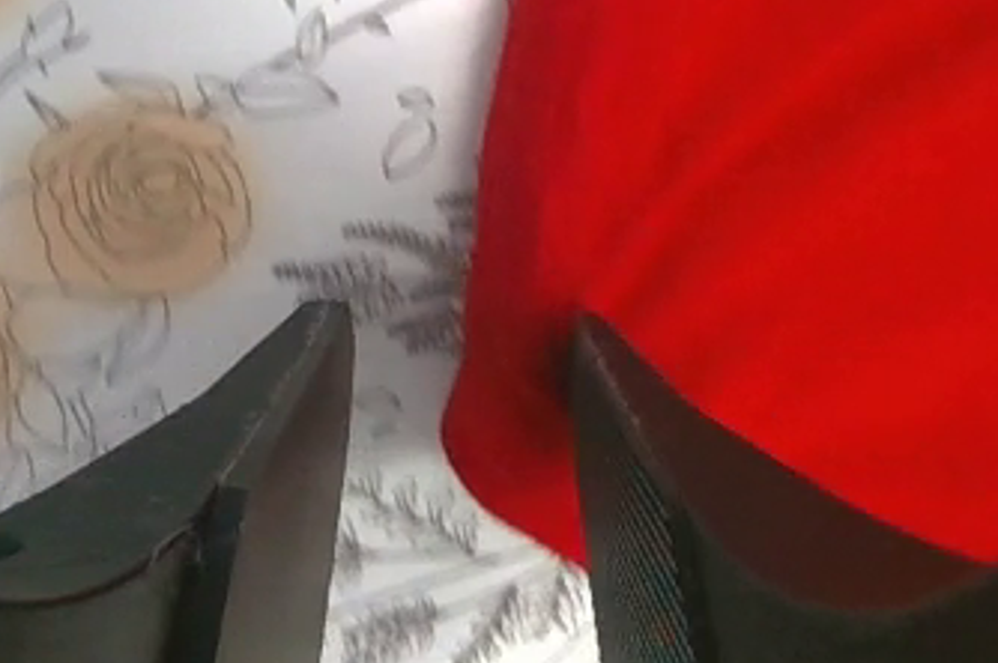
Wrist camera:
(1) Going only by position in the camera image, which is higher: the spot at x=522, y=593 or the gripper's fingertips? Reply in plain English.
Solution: In the camera image, the gripper's fingertips appear higher than the spot at x=522, y=593.
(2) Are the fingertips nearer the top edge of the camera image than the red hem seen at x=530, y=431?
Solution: Yes.
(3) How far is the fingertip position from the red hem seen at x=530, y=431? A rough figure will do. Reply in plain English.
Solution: Distance from the claw tips to the red hem seen at x=530, y=431 is estimated at 2cm.
